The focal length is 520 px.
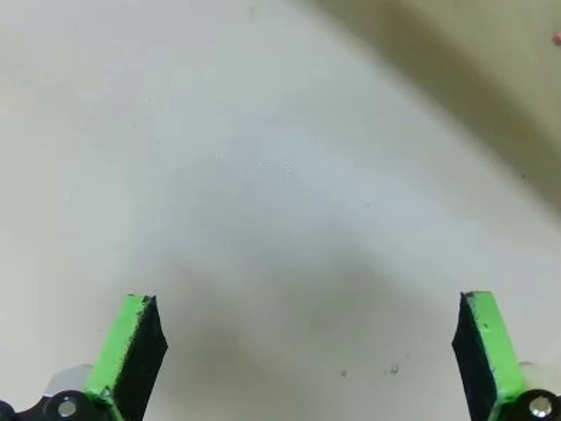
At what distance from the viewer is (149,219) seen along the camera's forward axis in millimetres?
244

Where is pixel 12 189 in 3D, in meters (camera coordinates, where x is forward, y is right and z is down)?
(0.237, -0.136, -0.009)

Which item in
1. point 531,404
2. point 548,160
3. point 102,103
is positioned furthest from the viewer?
point 548,160

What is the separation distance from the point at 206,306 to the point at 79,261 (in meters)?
0.066

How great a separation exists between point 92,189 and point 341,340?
0.473 feet

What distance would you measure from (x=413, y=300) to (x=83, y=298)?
0.165m

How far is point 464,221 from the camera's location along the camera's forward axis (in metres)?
0.258

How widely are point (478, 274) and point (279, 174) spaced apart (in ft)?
0.387

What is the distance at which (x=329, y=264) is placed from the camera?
25.1 cm

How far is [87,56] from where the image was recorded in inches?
9.45

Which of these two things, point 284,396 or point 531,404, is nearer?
point 531,404

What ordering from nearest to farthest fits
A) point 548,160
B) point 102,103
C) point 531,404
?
1. point 531,404
2. point 102,103
3. point 548,160

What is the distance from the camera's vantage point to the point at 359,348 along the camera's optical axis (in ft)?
0.830

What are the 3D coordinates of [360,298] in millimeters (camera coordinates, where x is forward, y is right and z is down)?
(253, 40, 44)

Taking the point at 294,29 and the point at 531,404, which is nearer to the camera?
the point at 531,404

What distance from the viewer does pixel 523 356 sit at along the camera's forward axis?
0.858 ft

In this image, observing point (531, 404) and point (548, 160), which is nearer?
point (531, 404)

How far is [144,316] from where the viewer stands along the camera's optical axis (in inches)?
5.05

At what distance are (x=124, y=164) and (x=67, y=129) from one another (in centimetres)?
3.5

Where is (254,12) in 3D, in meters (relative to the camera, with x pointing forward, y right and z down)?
(0.247, -0.013, -0.100)

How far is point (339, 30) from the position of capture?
251mm

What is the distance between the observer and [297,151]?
250 millimetres

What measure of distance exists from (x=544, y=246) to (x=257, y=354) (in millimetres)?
166
